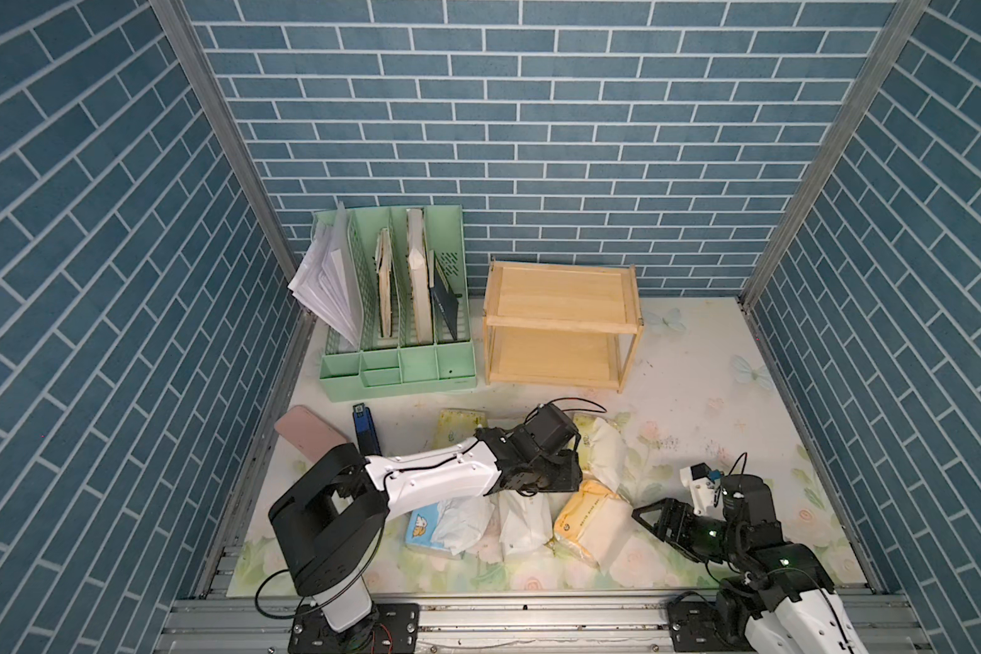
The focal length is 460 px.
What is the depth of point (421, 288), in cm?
98.6
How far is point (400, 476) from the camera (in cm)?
49.3
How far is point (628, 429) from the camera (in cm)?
99.5
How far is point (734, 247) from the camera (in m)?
1.154
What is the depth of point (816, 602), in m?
0.549
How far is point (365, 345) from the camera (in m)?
1.067
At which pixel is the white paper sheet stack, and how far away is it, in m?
(329, 279), 0.903 m
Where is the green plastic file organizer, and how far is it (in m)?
(417, 323), 1.060 m
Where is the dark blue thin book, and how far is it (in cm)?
(446, 303), 104.4 cm
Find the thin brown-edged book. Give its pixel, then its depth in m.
(385, 248), 1.031 m
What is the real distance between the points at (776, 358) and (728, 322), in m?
0.145
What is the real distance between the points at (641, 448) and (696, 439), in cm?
12.8
